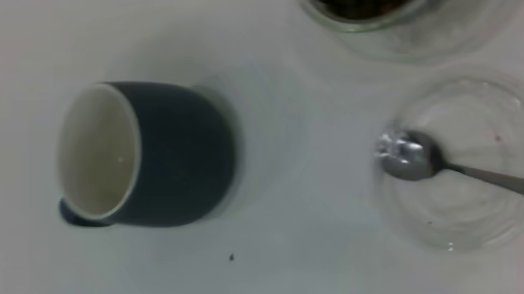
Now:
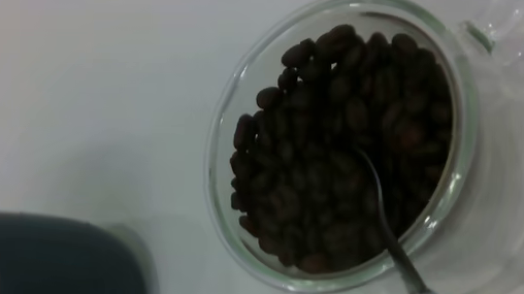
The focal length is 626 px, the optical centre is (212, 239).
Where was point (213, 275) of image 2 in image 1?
[282, 95]
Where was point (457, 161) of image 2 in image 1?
out of view
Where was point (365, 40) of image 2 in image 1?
out of view
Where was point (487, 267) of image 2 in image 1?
[492, 5]
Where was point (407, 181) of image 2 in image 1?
out of view
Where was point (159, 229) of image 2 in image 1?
[228, 78]
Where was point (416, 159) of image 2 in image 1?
out of view
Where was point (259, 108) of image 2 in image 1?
out of view
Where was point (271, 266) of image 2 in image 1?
[347, 22]
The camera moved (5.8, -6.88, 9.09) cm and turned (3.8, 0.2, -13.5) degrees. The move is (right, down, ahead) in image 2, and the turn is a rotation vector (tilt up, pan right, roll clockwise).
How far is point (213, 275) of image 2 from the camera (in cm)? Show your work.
In image 1: (282, 95)
Lens distortion: small
With the camera's turn undone = (282, 95) rotated by (-3.8, -0.2, 13.5) degrees = (305, 157)
Shift in y = 157 - 275 = -118 px
Pixels from centre = 157 - 239 = -82 px
Depth = (focal length × move down - pixels from centre × move ahead) / shift = (626 × (-6.88) - (-82) × 9.09) / (-118) = (-4306.88 - (-745.38)) / (-118) = -3561.5 / (-118) = 30.2 cm
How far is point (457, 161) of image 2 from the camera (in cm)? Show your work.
In image 1: out of view, so can't triangulate
Estimated depth ≈ 16.2 cm
